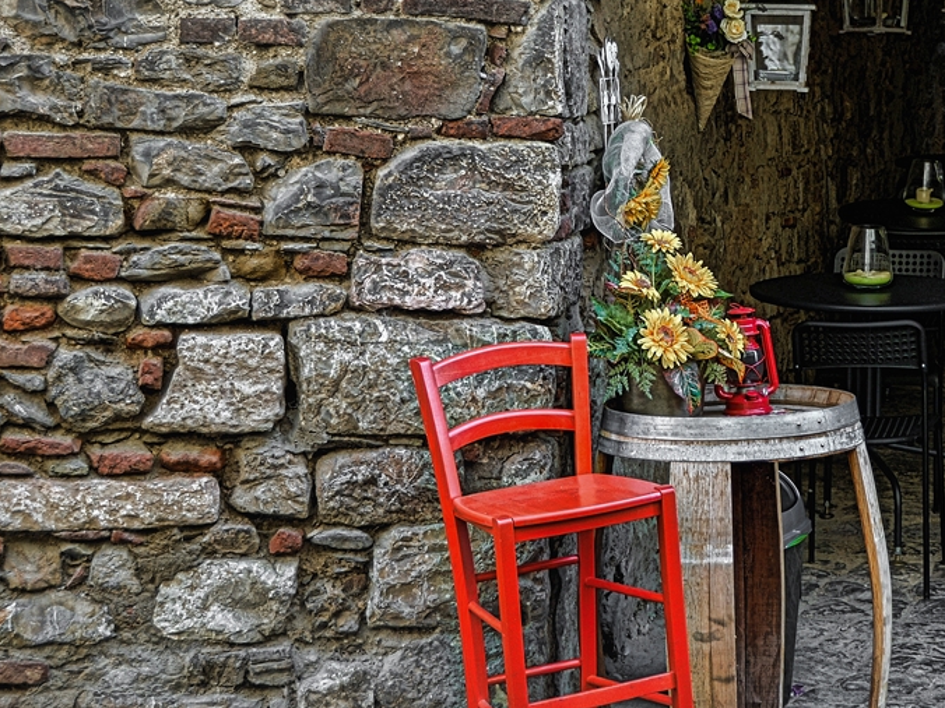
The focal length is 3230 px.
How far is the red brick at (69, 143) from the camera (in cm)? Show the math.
Endpoints: (3, 145), (121, 147)
Physical size ≈ 25.2 cm
Size in pixels = √((121 - 3)² + (147 - 145)²) = 118 px
Distance = focal length · physical size / size in pixels = 3230 · 25.2 / 118 = 689.8 cm
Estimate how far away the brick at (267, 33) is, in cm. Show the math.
Endpoints: (237, 30), (303, 31)
Physical size ≈ 14.3 cm
Size in pixels = √((303 - 237)² + (31 - 30)²) = 66 px
Distance = focal length · physical size / size in pixels = 3230 · 14.3 / 66 = 699.8 cm
